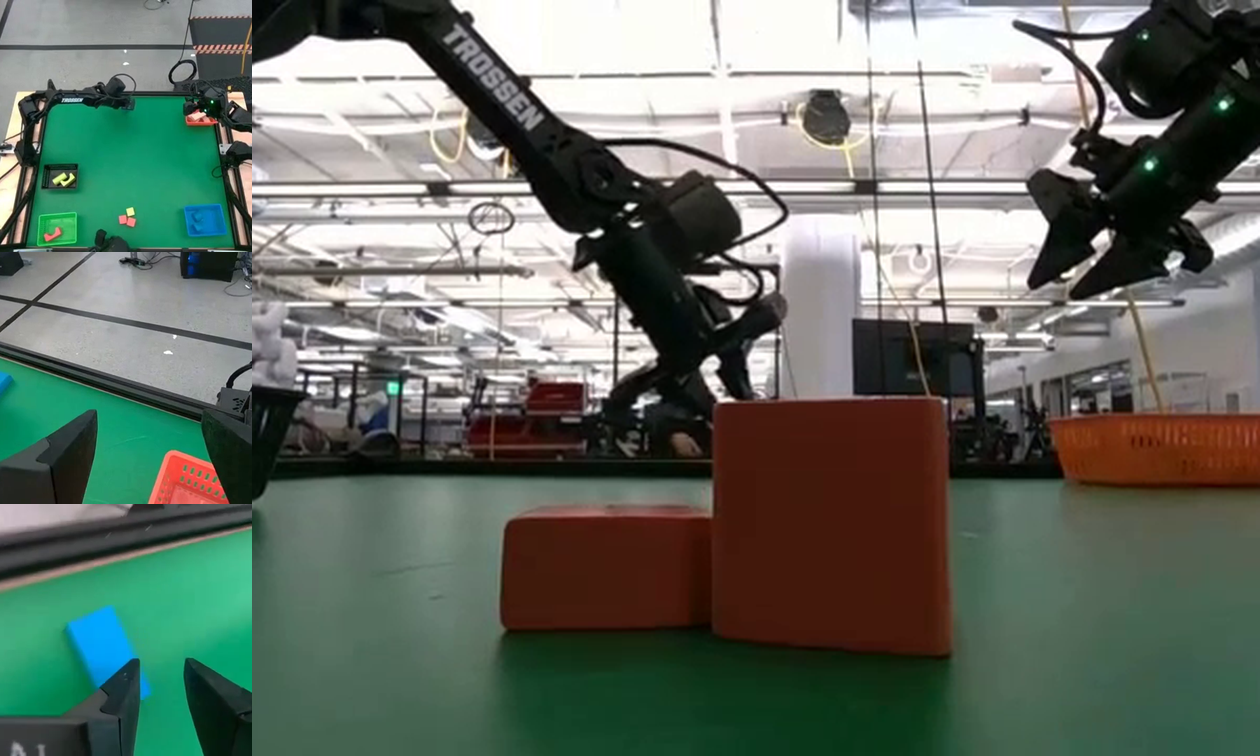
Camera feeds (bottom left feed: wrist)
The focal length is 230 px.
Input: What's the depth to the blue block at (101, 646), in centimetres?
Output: 13.0
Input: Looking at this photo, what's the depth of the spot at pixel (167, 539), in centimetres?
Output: 16.7
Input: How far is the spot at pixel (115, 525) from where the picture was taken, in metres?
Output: 0.146
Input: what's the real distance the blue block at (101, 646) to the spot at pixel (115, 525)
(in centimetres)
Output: 7.8
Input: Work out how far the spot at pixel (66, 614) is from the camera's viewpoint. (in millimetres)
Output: 134
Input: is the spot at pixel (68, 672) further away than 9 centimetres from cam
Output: Yep.
